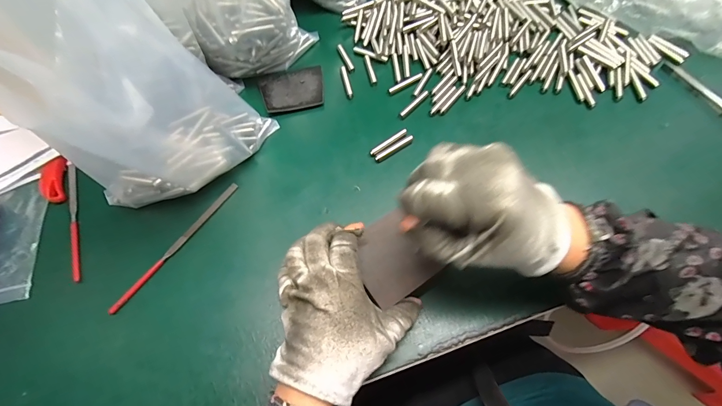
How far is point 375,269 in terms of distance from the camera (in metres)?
0.28

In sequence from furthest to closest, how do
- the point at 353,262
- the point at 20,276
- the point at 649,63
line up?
1. the point at 649,63
2. the point at 20,276
3. the point at 353,262

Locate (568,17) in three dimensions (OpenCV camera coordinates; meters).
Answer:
(0.279, -0.250, 0.454)

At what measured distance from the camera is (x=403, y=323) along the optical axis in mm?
260

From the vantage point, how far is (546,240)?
0.693ft

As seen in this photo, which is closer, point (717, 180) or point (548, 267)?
point (548, 267)

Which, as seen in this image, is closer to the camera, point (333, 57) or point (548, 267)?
point (548, 267)

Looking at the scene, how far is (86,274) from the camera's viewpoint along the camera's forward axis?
0.32 m

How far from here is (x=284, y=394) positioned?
227 mm

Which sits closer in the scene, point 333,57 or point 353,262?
point 353,262

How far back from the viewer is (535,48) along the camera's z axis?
424 millimetres

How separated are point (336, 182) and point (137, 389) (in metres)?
0.25

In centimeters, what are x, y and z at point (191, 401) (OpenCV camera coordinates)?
(-13.4, 15.7, 26.6)

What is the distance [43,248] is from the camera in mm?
331

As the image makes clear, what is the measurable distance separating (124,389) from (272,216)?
0.604 feet

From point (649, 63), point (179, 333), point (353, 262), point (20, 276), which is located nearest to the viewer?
point (353, 262)

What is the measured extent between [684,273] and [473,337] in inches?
5.74

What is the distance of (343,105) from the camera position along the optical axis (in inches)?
15.91

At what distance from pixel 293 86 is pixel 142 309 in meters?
0.29

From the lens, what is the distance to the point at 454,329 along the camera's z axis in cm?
28.3

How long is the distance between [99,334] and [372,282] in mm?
241

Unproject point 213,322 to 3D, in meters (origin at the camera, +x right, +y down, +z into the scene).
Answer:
(-0.129, 0.105, 0.296)

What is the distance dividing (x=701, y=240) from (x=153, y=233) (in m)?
0.45
